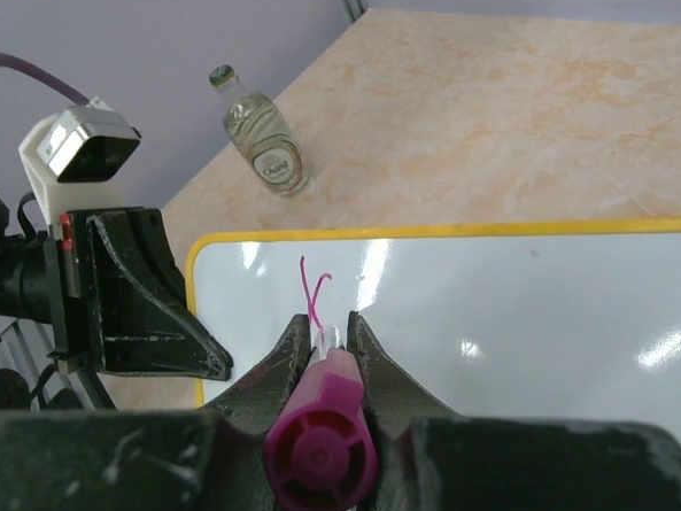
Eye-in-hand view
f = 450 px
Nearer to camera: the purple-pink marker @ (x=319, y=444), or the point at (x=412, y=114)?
The purple-pink marker @ (x=319, y=444) sits closer.
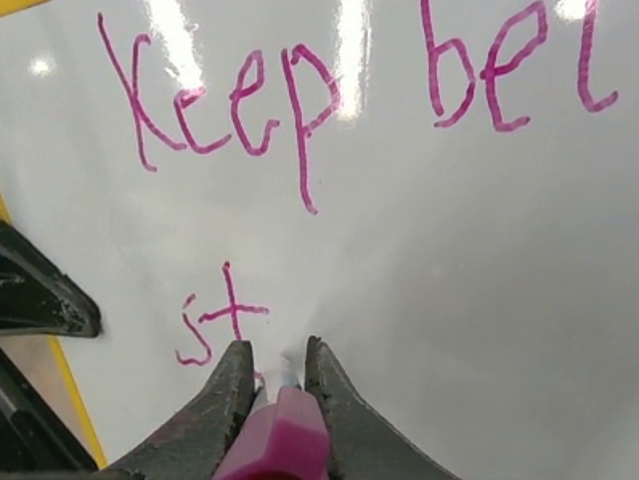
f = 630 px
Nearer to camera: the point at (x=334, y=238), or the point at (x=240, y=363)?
The point at (x=240, y=363) sits closer.
